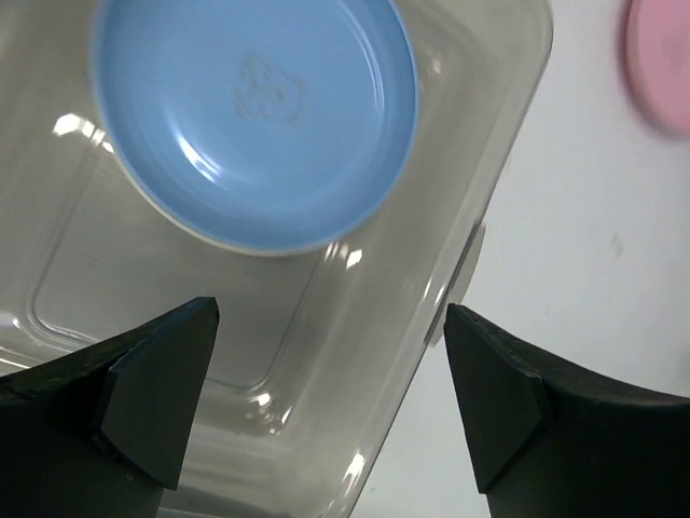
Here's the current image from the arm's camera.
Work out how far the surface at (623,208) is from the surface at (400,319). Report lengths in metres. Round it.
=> 0.29 metres.
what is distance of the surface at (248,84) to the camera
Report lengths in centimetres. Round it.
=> 26 centimetres.
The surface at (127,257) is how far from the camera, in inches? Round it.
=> 12 inches.
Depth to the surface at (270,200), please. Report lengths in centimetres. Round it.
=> 27 centimetres.
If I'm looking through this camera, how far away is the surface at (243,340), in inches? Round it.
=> 13 inches.
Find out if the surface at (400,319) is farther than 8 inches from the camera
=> Yes.
